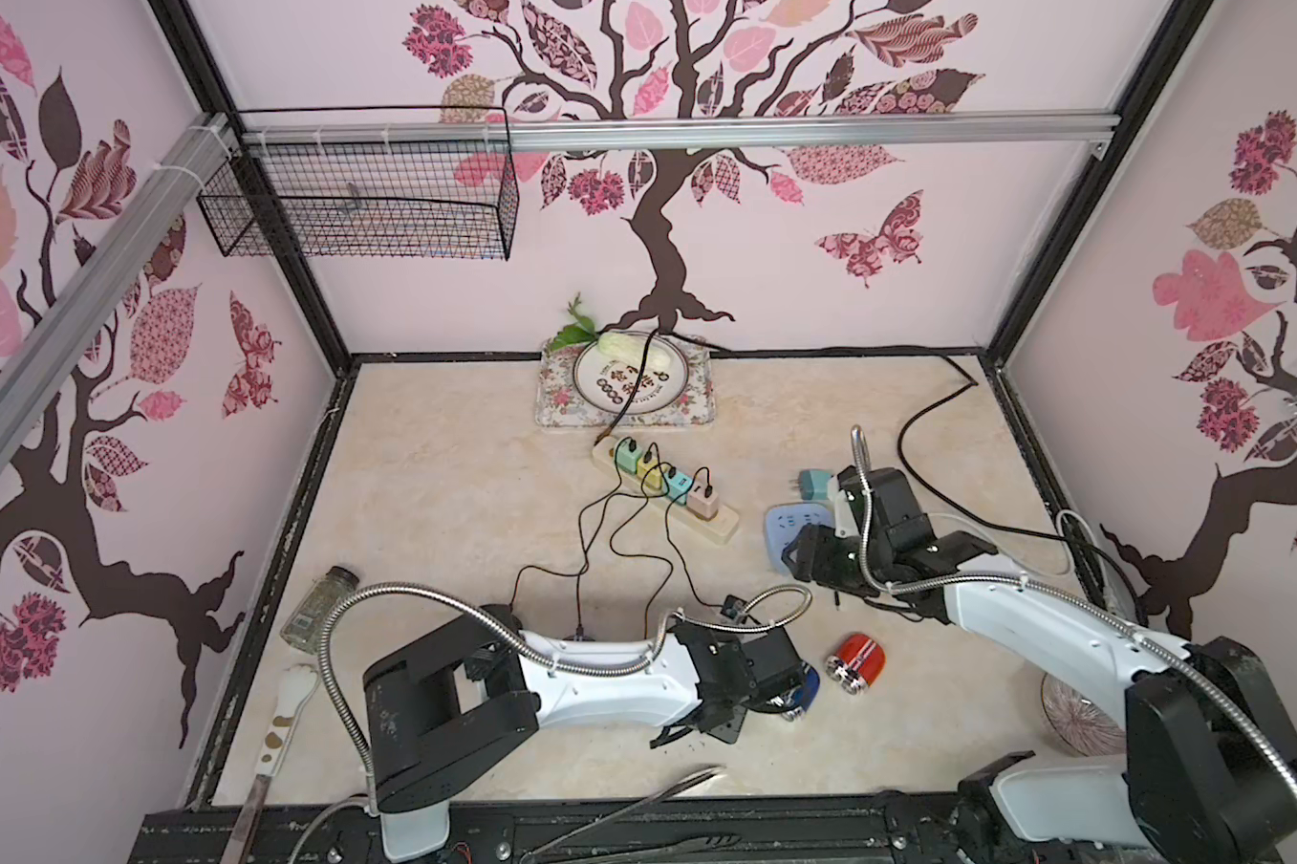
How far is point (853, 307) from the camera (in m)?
1.214
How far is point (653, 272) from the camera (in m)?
1.160
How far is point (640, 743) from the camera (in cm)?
82.8
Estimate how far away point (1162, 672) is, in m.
0.455
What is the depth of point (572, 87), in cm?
91.6
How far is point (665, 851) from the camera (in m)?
0.741
